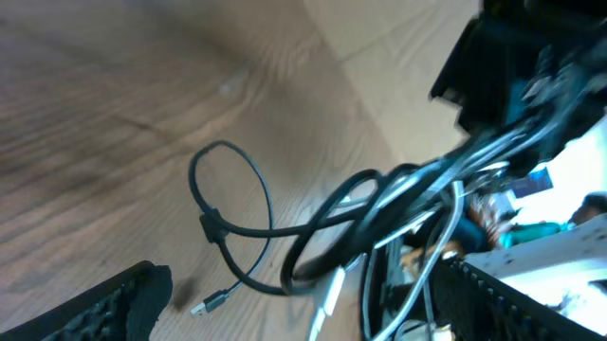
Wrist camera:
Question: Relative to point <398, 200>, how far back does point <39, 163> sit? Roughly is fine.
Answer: 3 in, approximately.

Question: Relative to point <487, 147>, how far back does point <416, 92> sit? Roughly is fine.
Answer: 28 in, approximately.

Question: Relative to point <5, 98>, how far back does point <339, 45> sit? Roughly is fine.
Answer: 25 in, approximately.

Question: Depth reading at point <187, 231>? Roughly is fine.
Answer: About 12 in from the camera.

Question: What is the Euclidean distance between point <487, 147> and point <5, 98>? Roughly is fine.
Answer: I get 13 in.

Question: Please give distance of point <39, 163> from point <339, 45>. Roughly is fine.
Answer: The distance is about 31 in.

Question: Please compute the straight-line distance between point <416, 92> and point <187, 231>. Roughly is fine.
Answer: 30 in

